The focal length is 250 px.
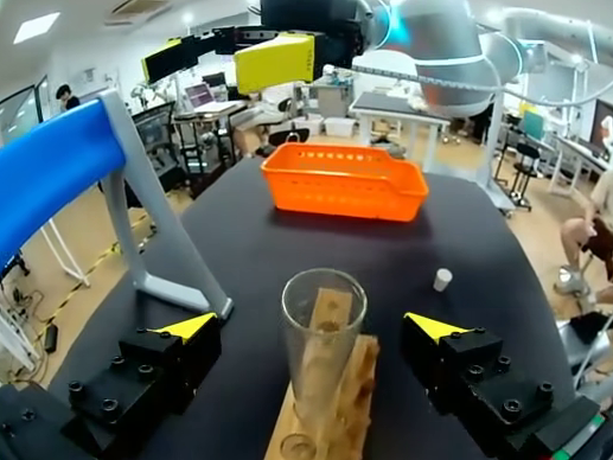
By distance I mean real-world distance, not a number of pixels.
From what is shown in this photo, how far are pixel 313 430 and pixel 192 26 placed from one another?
685.1 cm

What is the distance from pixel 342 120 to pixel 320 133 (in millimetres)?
387

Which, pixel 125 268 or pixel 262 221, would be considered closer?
pixel 262 221

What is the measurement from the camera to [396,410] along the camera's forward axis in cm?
18.8

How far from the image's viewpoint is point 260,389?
21.5 cm

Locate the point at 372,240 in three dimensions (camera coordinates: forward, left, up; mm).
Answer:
(398, -108, -17)

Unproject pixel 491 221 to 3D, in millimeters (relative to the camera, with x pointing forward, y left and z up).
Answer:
(432, -395, 17)

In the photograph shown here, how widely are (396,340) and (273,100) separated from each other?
246.9 cm

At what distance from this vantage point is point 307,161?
54.1 cm

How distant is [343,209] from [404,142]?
3.288 metres

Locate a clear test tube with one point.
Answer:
(323, 332)

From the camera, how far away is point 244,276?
342 mm

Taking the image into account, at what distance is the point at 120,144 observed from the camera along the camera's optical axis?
0.538 ft

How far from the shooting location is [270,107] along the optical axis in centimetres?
227.4

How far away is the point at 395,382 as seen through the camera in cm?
21.4

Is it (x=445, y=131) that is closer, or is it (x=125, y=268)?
(x=125, y=268)

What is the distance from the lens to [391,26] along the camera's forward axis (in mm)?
224

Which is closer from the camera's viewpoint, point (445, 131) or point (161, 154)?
point (161, 154)
